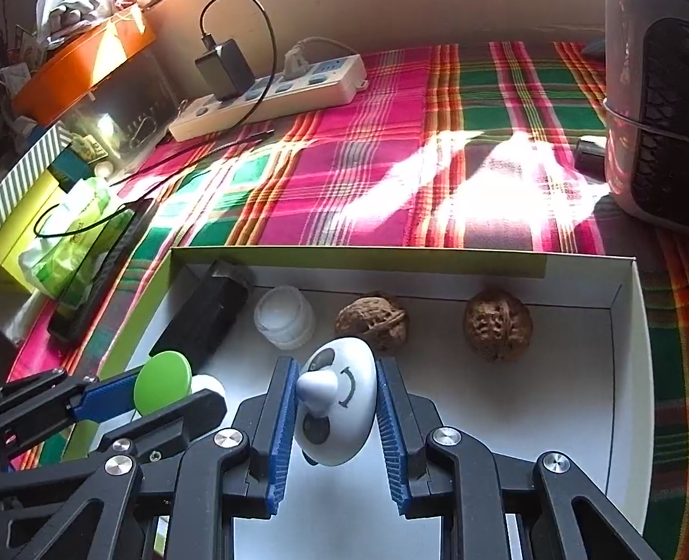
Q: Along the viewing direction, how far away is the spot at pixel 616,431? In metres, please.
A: 0.100 metres
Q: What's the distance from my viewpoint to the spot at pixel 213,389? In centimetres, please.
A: 14.0 centimetres
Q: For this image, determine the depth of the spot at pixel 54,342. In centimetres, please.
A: 26.1 centimetres
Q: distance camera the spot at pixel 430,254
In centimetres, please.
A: 14.3 centimetres
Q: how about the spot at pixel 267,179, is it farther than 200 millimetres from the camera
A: yes
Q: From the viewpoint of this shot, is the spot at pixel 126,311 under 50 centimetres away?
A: yes
